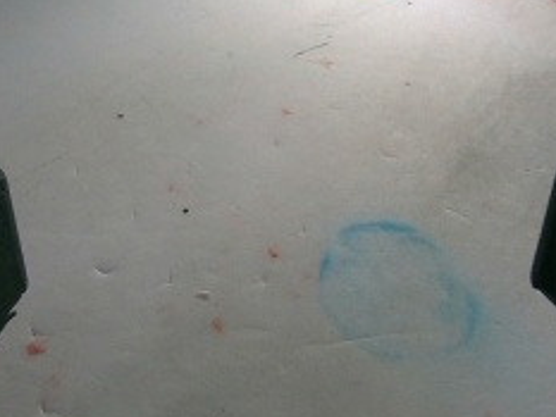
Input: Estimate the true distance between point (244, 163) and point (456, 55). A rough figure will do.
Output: Approximately 0.13 metres
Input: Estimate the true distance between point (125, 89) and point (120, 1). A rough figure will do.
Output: Approximately 0.08 metres
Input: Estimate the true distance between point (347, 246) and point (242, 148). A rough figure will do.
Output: Approximately 0.05 metres
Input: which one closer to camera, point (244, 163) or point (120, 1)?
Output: Point (244, 163)
